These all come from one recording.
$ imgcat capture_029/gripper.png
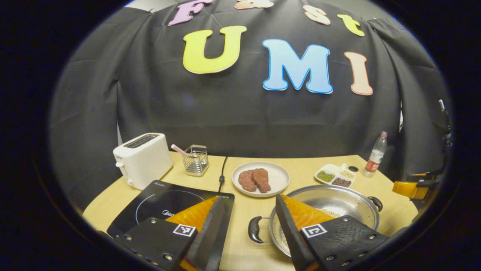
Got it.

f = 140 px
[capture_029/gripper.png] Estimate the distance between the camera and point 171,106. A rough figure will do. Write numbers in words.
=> Six hundred seventy millimetres.
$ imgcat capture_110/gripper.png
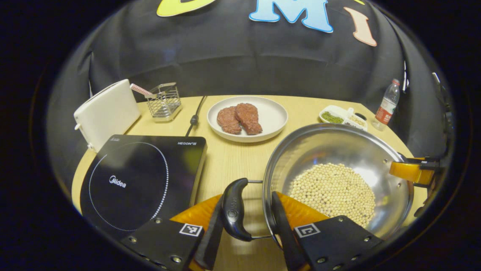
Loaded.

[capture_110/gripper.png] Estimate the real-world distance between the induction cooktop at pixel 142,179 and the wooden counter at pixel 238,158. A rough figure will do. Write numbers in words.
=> One hundred eighty-nine millimetres.
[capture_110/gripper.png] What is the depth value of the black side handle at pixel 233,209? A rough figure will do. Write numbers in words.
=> One hundred four millimetres.
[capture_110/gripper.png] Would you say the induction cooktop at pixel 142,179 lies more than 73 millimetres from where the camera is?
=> Yes.
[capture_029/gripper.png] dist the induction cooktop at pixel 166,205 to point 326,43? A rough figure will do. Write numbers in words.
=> One thousand seventy-one millimetres.
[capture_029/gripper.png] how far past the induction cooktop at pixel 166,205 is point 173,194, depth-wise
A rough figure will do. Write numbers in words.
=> Fifty-one millimetres.
